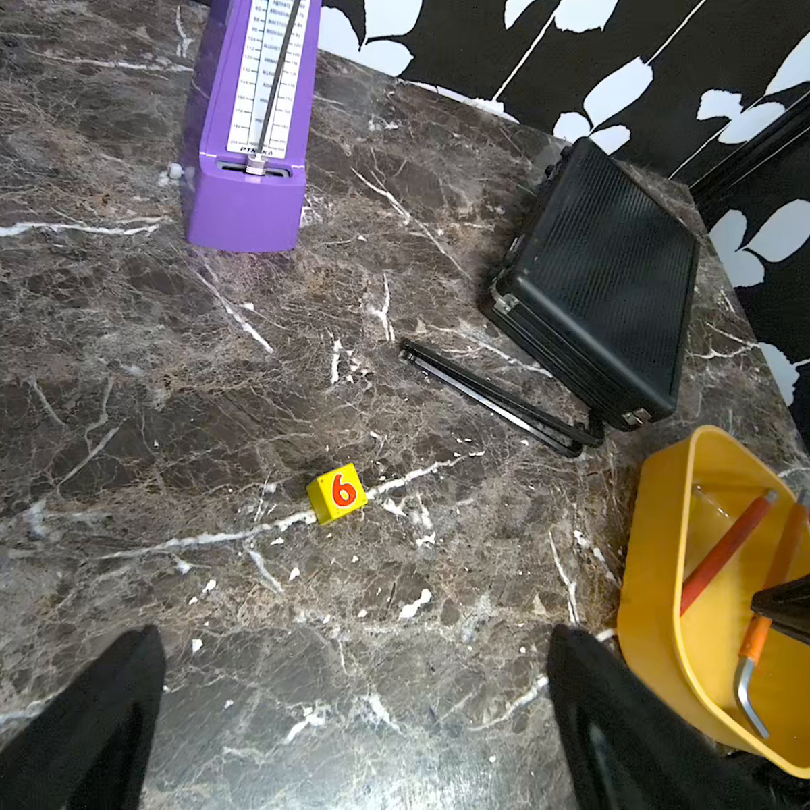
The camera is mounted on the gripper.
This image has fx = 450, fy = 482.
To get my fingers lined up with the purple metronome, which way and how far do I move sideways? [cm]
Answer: I'd say 6.9 centimeters left.
